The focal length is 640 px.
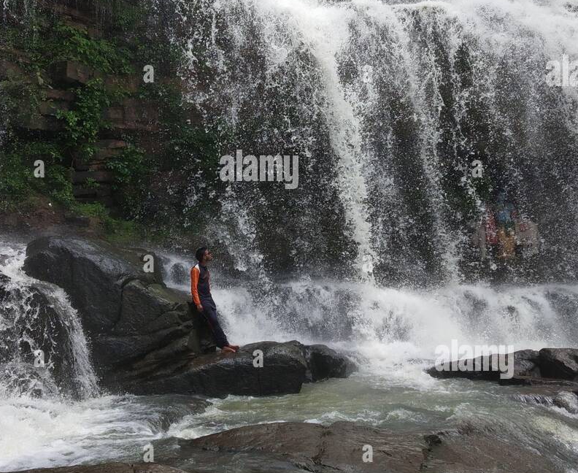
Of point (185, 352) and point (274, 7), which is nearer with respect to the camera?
point (185, 352)

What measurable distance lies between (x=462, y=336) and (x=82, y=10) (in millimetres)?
10126

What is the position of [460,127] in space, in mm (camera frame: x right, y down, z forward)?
(3814, -2449, 14418)

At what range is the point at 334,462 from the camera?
212 inches

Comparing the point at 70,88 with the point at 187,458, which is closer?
the point at 187,458

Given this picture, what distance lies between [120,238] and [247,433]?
6869mm

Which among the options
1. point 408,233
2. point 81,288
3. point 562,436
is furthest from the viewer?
point 408,233

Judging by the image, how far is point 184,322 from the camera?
8646 mm

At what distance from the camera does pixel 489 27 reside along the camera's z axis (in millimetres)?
14999

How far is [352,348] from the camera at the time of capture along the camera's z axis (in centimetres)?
1059

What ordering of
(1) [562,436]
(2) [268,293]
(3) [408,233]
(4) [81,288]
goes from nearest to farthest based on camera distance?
(1) [562,436]
(4) [81,288]
(2) [268,293]
(3) [408,233]

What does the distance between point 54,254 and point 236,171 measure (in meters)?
5.55

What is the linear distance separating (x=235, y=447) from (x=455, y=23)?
11.9 m

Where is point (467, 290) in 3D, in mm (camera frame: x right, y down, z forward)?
(3353, 999, 12333)

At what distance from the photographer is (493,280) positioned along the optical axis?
1364cm

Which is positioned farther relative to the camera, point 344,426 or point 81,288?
point 81,288

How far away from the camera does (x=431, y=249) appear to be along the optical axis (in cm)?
1360

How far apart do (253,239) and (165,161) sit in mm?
2524

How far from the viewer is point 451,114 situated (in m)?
14.4

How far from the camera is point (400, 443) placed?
5882mm

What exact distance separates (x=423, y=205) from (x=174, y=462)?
958 centimetres

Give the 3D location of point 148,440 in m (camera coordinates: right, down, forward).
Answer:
(-1.35, 1.95, 6.20)

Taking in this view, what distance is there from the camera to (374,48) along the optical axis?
46.5 feet
